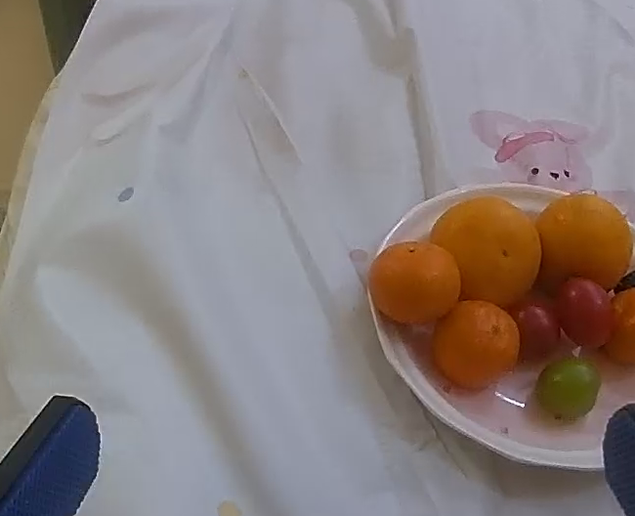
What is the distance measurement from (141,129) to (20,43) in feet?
1.624

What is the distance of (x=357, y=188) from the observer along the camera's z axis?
0.379 m

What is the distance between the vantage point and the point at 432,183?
1.264 ft

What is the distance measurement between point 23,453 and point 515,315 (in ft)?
0.866

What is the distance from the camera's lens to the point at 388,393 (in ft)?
0.929

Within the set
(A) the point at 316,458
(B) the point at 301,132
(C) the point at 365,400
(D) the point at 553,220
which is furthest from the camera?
(B) the point at 301,132

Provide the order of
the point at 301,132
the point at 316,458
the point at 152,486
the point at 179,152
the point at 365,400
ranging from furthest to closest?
the point at 301,132
the point at 179,152
the point at 365,400
the point at 316,458
the point at 152,486

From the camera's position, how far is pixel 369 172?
15.34 inches

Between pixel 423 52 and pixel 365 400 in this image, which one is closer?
pixel 365 400

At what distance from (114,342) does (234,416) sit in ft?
0.230

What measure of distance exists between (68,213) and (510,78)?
1.207 feet

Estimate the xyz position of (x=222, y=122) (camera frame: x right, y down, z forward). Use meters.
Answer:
(-0.066, -0.093, 0.406)

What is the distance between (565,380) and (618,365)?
0.174ft

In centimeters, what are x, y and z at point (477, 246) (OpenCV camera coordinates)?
(8.2, -0.6, 30.2)

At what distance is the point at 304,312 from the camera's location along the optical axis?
0.311m

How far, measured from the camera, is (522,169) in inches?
16.00

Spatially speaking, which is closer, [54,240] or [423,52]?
[54,240]

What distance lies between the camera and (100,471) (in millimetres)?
232

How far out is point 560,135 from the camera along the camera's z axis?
431 millimetres

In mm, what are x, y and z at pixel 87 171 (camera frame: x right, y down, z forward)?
(-145, -53, 358)

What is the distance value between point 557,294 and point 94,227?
0.255m

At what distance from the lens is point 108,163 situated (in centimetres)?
35.1
